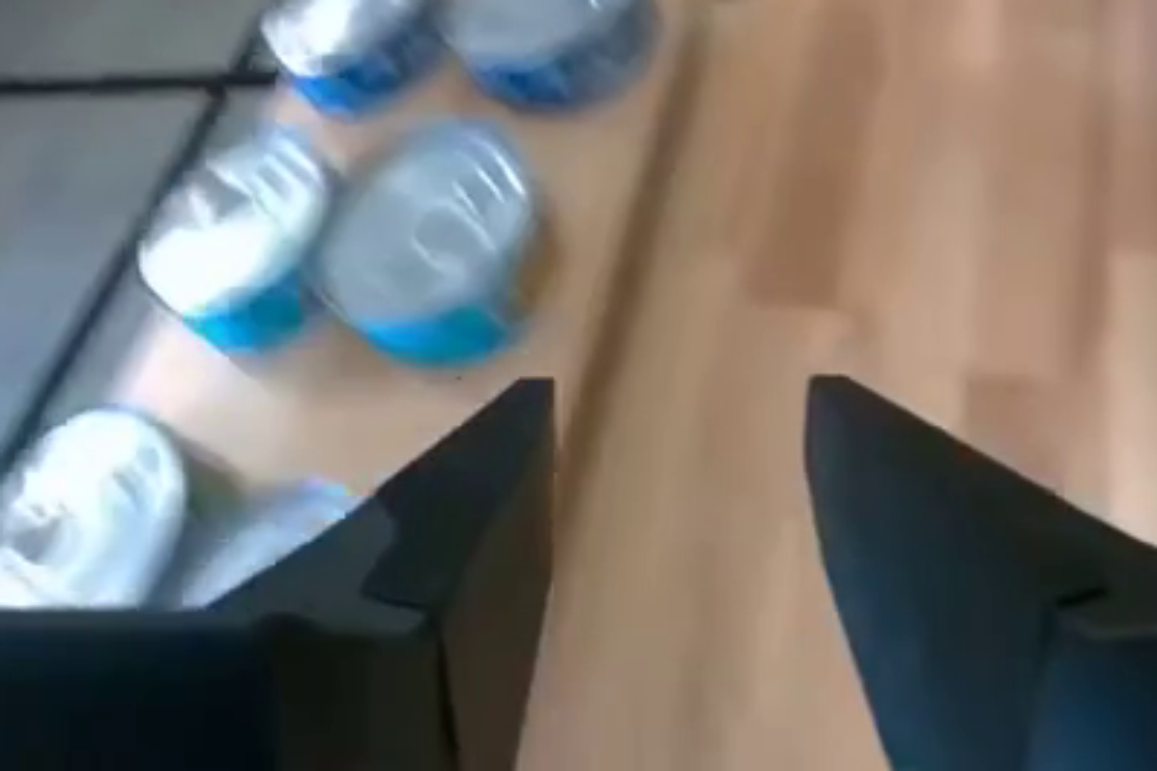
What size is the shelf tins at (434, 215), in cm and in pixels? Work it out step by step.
True size ≈ 9.0 cm
Opposite edges: (403, 360), (455, 120)
Size in the image = sqrt((455 - 403)^2 + (360 - 120)^2) = 246 px
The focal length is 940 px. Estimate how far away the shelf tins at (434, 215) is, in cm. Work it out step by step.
Distance = focal length * true size / size in the image = 940 * 9.0 / 246 = 34.4 cm
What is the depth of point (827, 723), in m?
0.268
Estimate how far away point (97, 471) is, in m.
0.307
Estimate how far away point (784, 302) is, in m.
0.348
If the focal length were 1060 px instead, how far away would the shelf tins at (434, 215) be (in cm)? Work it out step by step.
Distance = focal length * true size / size in the image = 1060 * 9.0 / 246 = 38.8 cm
